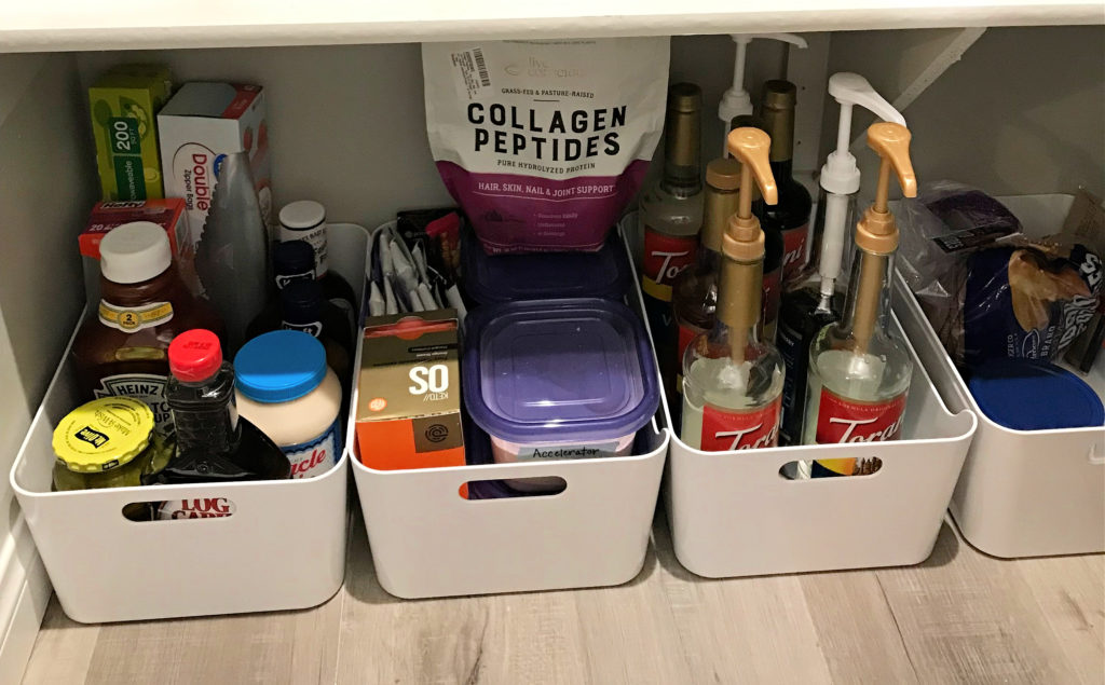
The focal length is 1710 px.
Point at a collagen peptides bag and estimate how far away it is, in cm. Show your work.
Location: (544, 135)
Edge pixels: (433, 156), (663, 108)
Size in the image = sqrt((663 - 433)^2 + (156 - 108)^2) = 235 px
Physical size ≈ 18.7 cm
Depth = focal length * physical size / size in the image = 1710 * 18.7 / 235 = 136.1 cm
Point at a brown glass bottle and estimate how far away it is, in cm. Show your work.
Location: (789, 199)
Edge pixels: (774, 338), (782, 82)
Size in the image = sqrt((782 - 774)^2 + (338 - 82)^2) = 256 px
Physical size ≈ 20.5 cm
Depth = focal length * physical size / size in the image = 1710 * 20.5 / 256 = 136.9 cm
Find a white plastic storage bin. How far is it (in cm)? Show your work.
Location: (187, 552)
Edge pixels: (44, 559), (346, 487)
Size in the image = sqrt((346 - 44)^2 + (559 - 487)^2) = 310 px
Physical size ≈ 23.1 cm
Depth = focal length * physical size / size in the image = 1710 * 23.1 / 310 = 127.4 cm
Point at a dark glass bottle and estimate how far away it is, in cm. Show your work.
Location: (671, 222)
Edge pixels: (671, 403), (684, 83)
Size in the image = sqrt((684 - 671)^2 + (403 - 83)^2) = 320 px
Physical size ≈ 26.2 cm
Depth = focal length * physical size / size in the image = 1710 * 26.2 / 320 = 140.0 cm
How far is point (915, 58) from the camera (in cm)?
124.0
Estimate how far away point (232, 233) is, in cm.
139.3
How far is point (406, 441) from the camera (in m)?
1.25
